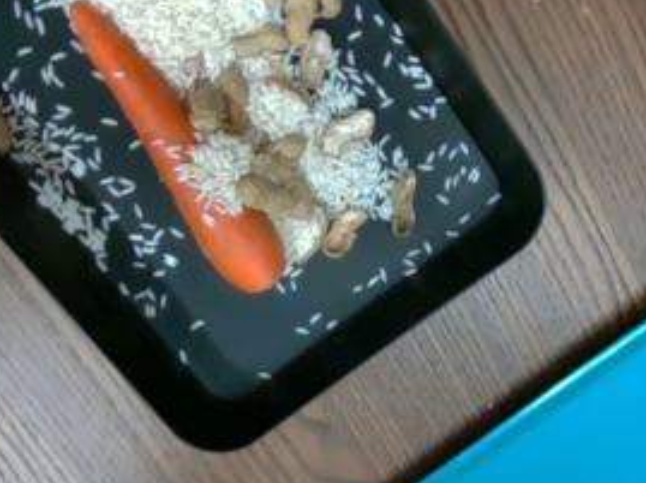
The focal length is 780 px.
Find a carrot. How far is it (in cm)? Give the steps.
Position in the image: (238, 241)
Edges: (71, 11), (271, 284)
Size in pixels = sqrt((271 - 71)^2 + (284 - 11)^2) = 338 px
Physical size: about 13.5 cm
Distance = focal length * physical size / size in pixels = 780 * 13.5 / 338 = 31.2 cm
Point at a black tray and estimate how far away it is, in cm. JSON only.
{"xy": [202, 373], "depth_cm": 36.5}
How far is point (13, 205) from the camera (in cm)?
33.2
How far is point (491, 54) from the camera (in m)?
0.338
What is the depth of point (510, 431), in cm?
37.9
